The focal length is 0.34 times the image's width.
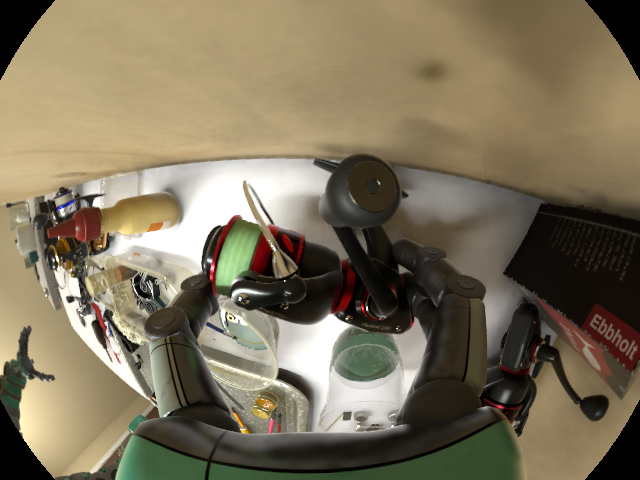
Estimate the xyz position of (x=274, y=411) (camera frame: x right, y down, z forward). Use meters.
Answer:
(-0.062, 0.235, 0.225)

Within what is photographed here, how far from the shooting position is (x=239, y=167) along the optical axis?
0.171m

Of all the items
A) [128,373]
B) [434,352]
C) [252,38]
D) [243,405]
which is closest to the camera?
[252,38]

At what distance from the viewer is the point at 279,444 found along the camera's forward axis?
0.024 m

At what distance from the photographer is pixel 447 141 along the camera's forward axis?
0.070 meters

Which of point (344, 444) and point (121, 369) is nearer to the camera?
point (344, 444)

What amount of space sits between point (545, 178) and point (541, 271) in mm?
88

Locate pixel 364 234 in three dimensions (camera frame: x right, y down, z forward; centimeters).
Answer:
(2.6, -0.3, 12.2)

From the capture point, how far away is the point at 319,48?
0.027 m

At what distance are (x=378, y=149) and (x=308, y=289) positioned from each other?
82 millimetres

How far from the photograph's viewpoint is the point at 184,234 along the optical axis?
19.4 centimetres

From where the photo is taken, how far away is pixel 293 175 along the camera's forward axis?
0.543 ft

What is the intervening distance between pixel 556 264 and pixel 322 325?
0.698 feet

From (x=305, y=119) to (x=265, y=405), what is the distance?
0.303 meters

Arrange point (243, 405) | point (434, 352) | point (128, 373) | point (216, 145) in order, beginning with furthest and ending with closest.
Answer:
point (128, 373)
point (243, 405)
point (216, 145)
point (434, 352)

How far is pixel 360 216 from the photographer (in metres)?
0.041

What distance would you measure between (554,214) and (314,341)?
26.1 cm

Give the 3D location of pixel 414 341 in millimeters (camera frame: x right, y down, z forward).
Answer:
(92, 99, 180)

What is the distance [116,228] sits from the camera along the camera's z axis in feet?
0.394

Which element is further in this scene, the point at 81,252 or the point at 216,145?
the point at 81,252

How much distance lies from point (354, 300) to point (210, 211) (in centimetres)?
15.4

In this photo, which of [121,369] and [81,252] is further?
[121,369]

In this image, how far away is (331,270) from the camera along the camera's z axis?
102 millimetres
